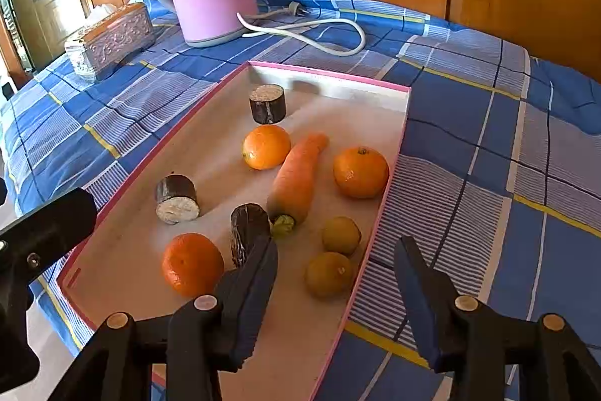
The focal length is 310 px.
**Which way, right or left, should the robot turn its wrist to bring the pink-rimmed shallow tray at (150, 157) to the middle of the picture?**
left

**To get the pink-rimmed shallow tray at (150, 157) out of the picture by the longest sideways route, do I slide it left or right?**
right

